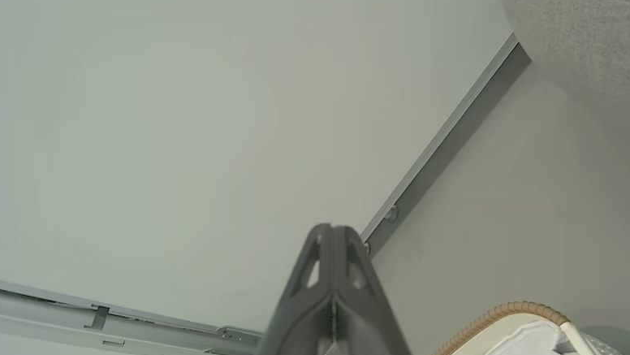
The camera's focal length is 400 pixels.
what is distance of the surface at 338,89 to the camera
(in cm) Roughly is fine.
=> 64
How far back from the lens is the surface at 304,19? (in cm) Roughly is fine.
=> 58
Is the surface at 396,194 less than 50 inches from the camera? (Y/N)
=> Y
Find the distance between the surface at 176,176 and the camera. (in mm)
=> 675
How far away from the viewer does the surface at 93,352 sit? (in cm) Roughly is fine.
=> 67
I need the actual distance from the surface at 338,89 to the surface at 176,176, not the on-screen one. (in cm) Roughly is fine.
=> 31
